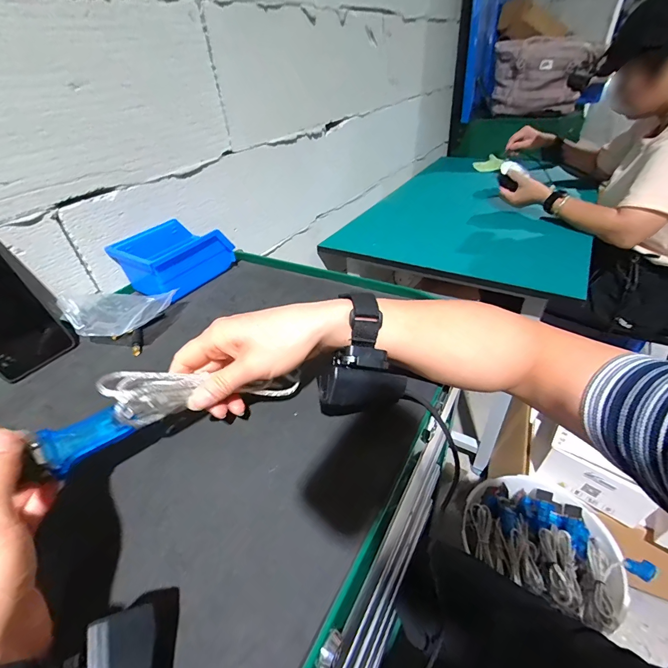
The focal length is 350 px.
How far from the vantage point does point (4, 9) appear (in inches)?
13.52

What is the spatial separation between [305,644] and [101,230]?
1.718ft

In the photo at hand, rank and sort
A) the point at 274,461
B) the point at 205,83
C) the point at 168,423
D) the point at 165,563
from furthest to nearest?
the point at 205,83 → the point at 168,423 → the point at 274,461 → the point at 165,563

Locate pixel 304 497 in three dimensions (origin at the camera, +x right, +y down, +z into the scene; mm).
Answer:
(-22, 120, 256)

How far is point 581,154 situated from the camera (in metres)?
1.07

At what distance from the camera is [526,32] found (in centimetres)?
155.2

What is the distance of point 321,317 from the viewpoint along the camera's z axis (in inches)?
10.95

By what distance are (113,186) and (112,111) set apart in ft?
0.31

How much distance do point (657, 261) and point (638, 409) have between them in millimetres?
898

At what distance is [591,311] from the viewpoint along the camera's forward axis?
0.97 m

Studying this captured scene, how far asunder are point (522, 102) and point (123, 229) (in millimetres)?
1665

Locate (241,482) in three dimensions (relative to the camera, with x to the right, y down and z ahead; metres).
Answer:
(-0.073, 0.116, 0.273)

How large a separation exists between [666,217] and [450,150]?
3.430 ft

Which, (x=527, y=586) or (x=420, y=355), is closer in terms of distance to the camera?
(x=420, y=355)

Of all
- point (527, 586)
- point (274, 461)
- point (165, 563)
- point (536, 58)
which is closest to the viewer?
point (165, 563)

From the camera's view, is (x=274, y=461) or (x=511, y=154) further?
(x=511, y=154)

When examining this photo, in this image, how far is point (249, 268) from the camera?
56.2cm

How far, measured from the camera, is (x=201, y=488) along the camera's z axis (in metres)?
0.27

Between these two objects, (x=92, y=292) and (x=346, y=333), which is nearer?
(x=346, y=333)

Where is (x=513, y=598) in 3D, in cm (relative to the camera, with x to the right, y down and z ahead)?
(25.9, 38.2, 50.4)

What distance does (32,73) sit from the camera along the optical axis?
374mm

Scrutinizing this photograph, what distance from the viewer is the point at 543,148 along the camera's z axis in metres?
1.11

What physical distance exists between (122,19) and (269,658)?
0.66 metres
